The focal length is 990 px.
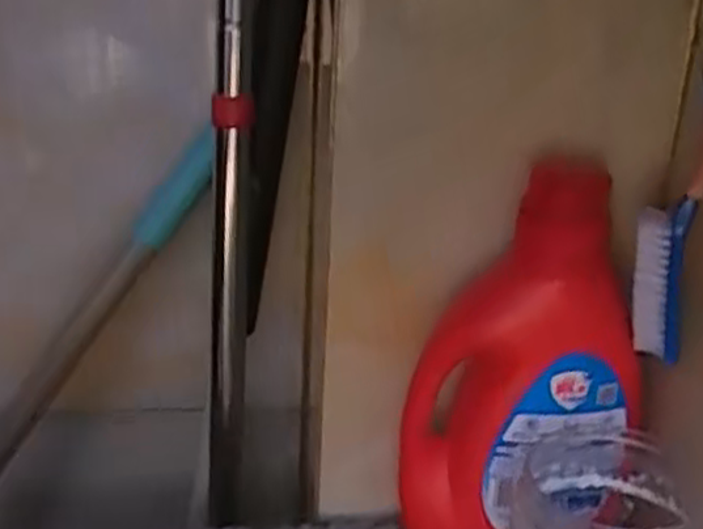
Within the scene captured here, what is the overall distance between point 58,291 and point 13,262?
52 millimetres

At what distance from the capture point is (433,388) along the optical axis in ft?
1.90

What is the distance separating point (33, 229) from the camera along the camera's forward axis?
0.93 meters

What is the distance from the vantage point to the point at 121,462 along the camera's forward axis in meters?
0.82

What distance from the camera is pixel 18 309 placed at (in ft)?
3.31

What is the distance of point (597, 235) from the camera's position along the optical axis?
53.9 centimetres

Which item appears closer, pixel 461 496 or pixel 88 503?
pixel 461 496

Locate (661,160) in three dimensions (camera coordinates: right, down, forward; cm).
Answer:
(18.9, -6.3, 60.1)

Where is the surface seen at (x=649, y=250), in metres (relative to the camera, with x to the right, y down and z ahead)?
(0.157, -0.007, 0.519)

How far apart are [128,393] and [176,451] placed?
62mm

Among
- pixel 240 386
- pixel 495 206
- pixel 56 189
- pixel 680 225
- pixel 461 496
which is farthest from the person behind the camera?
pixel 56 189

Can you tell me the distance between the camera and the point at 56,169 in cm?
102.0

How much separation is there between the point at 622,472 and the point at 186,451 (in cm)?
39.8

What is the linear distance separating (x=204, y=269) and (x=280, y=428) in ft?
0.47

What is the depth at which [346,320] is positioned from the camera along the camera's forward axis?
73.3cm

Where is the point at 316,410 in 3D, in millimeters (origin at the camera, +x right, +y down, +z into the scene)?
(-28, 117, 791)

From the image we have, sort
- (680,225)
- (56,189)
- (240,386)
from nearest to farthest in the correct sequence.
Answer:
1. (680,225)
2. (240,386)
3. (56,189)

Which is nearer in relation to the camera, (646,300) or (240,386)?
(646,300)

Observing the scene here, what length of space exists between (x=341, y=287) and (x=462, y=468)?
190 mm

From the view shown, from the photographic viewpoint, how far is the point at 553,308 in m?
0.55

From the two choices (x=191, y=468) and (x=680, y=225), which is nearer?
(x=680, y=225)

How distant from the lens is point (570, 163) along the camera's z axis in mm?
526

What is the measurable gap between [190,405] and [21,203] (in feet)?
0.84
